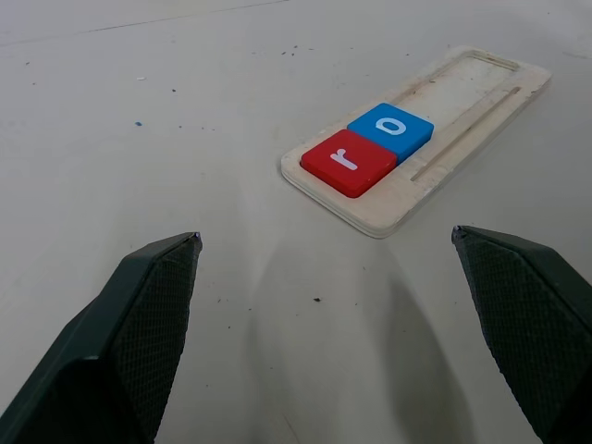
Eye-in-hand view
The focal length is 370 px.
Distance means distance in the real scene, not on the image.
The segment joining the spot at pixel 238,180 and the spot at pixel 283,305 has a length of 7 cm.
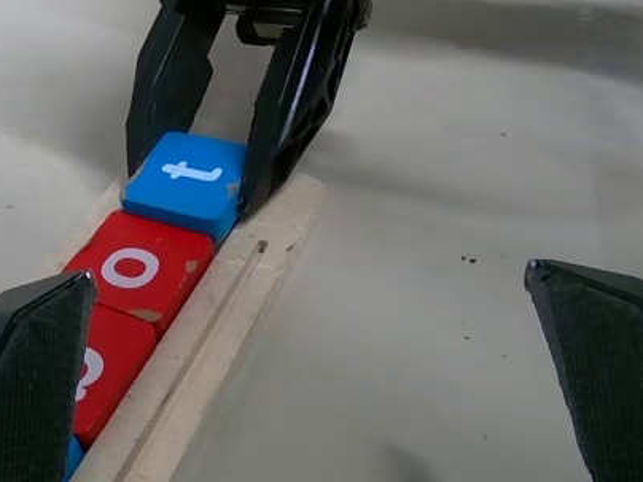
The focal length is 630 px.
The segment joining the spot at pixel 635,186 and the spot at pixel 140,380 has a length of 17 cm.
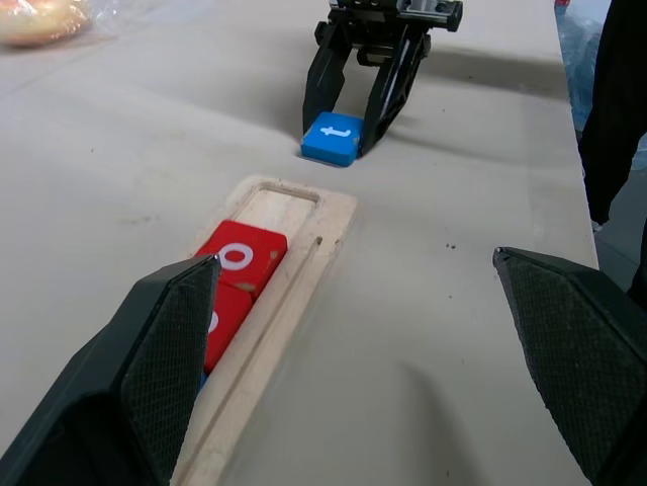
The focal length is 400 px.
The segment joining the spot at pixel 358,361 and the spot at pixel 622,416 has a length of 9 cm.
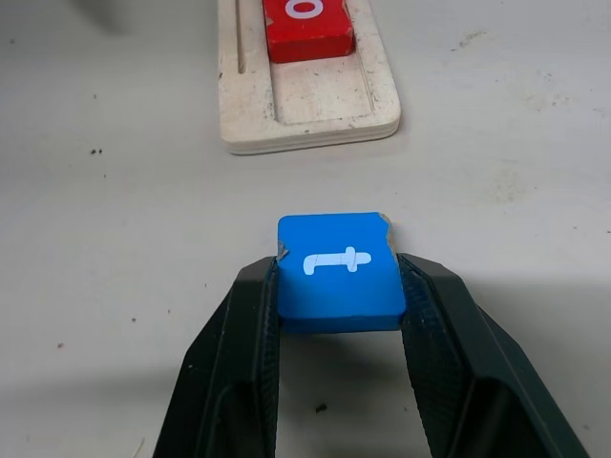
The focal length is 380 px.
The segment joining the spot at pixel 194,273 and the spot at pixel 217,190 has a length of 3 cm.
